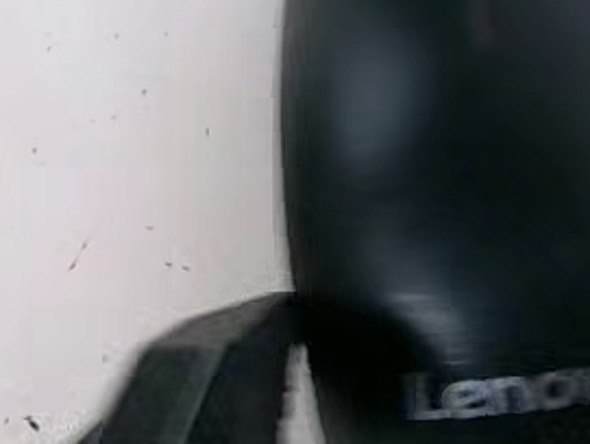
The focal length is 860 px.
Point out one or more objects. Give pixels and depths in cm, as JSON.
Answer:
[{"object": "mouse cover", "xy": [504, 188], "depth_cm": 9.6}]

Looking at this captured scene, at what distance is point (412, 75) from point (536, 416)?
0.146 feet

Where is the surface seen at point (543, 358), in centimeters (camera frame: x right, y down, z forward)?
(2.6, 1.4, 8.8)

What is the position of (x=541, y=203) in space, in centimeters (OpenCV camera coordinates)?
(2.7, -0.2, 9.4)

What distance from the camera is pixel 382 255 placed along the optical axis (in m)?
0.099

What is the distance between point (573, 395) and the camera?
0.087 metres

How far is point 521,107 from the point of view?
0.100 meters

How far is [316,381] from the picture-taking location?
0.107m

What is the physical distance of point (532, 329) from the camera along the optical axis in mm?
88

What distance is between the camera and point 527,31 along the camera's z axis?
10.4 cm

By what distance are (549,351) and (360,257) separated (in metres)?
0.025

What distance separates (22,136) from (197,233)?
0.036 metres

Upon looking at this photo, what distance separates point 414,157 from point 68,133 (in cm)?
6.7

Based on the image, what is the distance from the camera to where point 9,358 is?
0.445 ft

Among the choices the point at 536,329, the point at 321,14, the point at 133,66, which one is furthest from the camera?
the point at 133,66

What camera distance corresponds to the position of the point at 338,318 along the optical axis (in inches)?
3.99

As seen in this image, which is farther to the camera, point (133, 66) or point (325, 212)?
point (133, 66)
